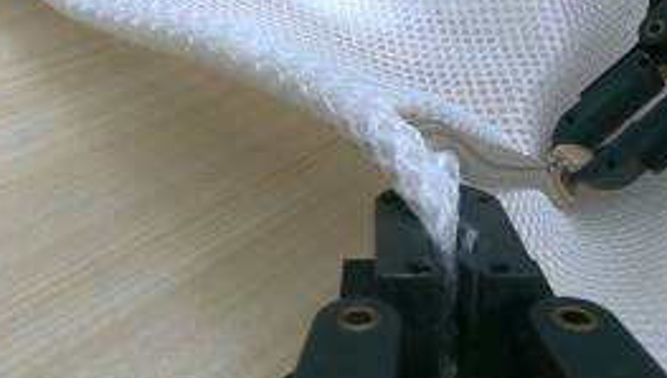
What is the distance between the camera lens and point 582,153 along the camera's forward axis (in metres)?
0.17

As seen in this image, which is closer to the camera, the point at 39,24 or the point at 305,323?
the point at 305,323

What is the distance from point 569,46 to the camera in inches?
8.17

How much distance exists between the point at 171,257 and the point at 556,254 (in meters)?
0.12

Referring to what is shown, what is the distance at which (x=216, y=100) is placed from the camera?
0.20 metres

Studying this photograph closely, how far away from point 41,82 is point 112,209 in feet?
0.18

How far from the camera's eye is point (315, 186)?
18.5 cm

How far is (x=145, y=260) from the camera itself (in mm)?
156

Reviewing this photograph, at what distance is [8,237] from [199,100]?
0.07 meters

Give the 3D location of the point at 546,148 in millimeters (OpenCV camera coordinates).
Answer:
(79, -15, 197)

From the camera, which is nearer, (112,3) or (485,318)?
(485,318)

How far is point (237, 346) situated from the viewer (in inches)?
5.79

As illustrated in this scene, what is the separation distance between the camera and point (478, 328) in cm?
7.8

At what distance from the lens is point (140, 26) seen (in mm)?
147

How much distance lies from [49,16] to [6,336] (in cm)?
12.0

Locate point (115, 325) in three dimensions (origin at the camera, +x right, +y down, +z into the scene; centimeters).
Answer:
(-5.4, 3.5, 14.3)

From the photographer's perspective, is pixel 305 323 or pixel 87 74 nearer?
pixel 305 323
